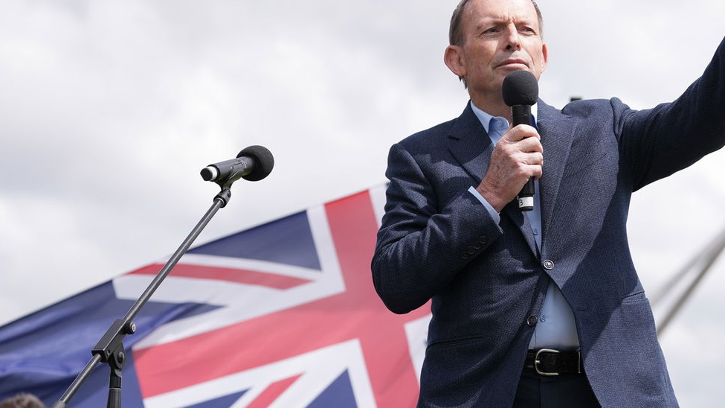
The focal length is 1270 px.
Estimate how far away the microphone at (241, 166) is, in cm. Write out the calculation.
Opposite edges: (204, 180), (269, 150)
Physical span across the line of sight ≈ 25.8 cm
Apparent span = √((269 - 204)² + (180 - 150)²) = 72 px
Depth = focal length × physical span / apparent span = 1270 × 25.8 / 72 = 455.1 cm
